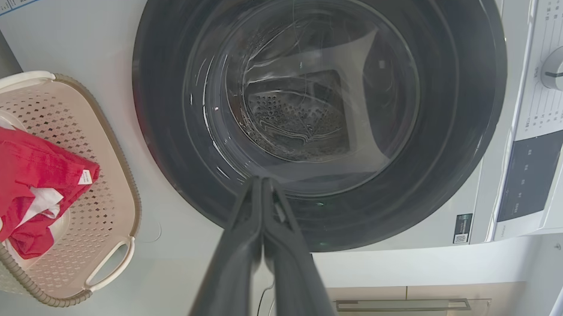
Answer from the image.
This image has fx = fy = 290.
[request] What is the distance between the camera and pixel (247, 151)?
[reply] 49 cm
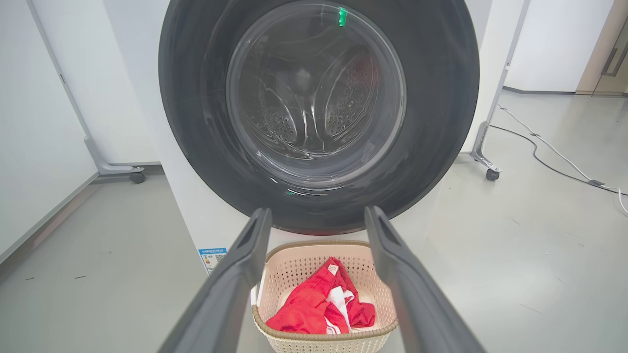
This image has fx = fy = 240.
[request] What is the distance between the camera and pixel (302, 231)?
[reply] 48 cm
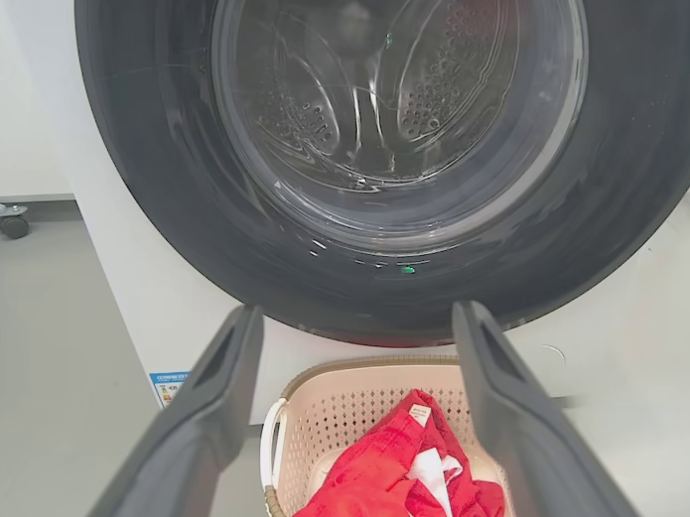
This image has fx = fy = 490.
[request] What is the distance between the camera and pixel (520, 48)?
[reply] 42 cm
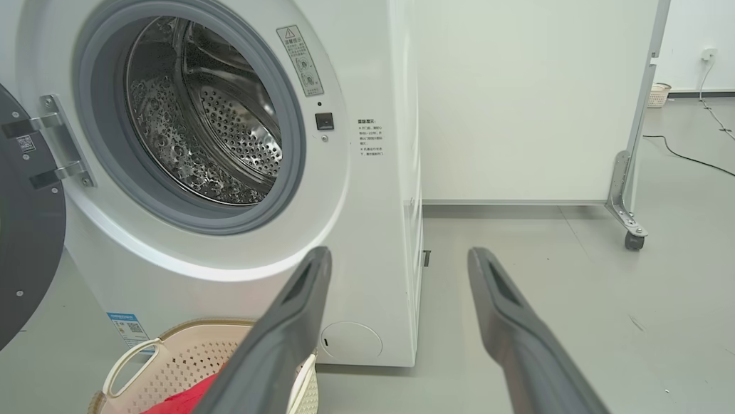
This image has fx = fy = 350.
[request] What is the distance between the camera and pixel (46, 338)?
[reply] 81 cm
